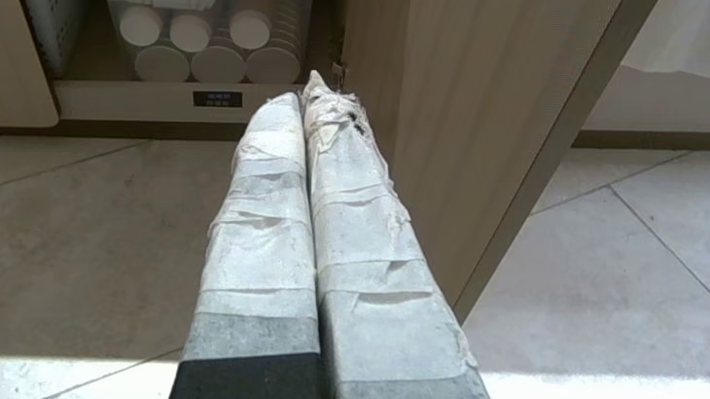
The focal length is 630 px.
Question: Estimate the distance between the camera and the spot at pixel (661, 398).
1: 0.81 meters
2: 2.37 meters
3: 0.47 meters
4: 1.38 meters
Answer: 1

Question: the depth at the spot at pixel (36, 217)?
1: 0.09 meters
2: 0.39 meters
3: 0.18 meters
4: 0.82 meters
Answer: 4

Question: Depth of the spot at pixel (548, 265) from the viewer?
1: 0.90 meters
2: 1.44 meters
3: 3.69 meters
4: 2.30 meters
Answer: 1

